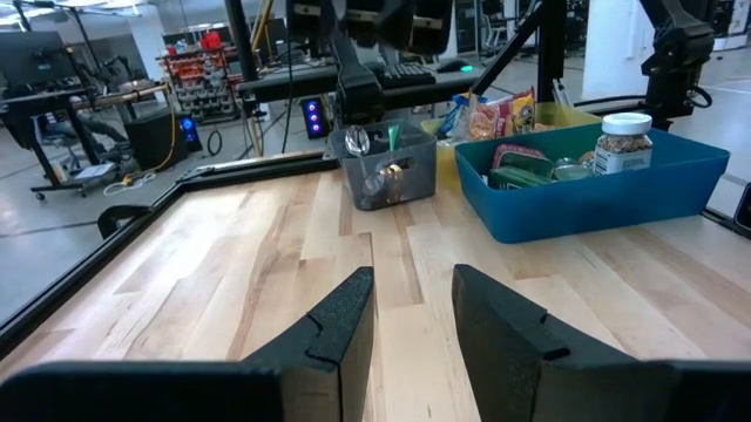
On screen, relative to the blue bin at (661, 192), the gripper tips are lower.
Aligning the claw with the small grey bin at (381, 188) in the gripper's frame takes 0.8 cm left and 9.1 cm down.
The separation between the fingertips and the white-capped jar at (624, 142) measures 39.4 cm.
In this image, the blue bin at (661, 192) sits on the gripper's right.
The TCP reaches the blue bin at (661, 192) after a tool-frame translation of 28.5 cm right, 5.7 cm down and 28.3 cm forward.
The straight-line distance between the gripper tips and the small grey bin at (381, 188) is 42.7 cm.
